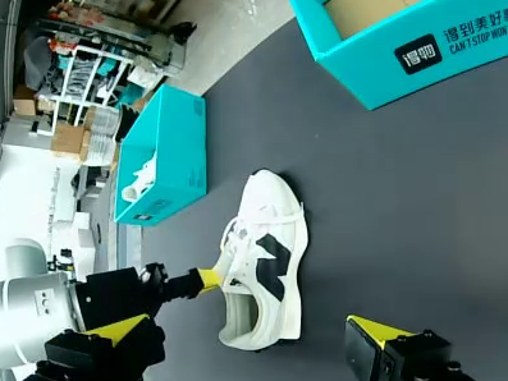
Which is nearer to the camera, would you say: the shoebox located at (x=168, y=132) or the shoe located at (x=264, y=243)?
The shoe, I think.
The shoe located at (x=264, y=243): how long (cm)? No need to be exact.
I make the shoe located at (x=264, y=243) about 28 cm.
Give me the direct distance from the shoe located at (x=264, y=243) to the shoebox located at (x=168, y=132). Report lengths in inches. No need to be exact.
Roughly 15 in in a straight line.
